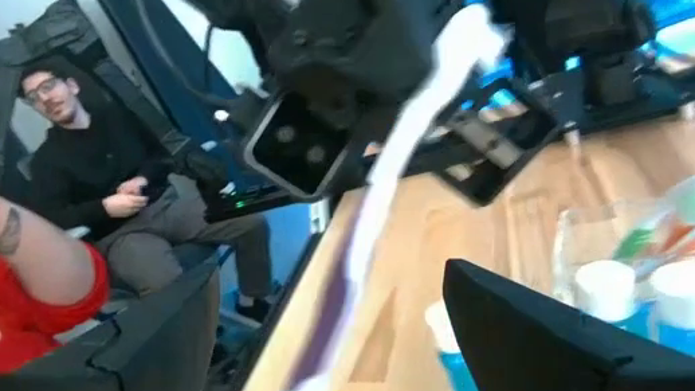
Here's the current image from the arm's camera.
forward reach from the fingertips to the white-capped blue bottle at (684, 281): 66 mm
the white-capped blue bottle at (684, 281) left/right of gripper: Right
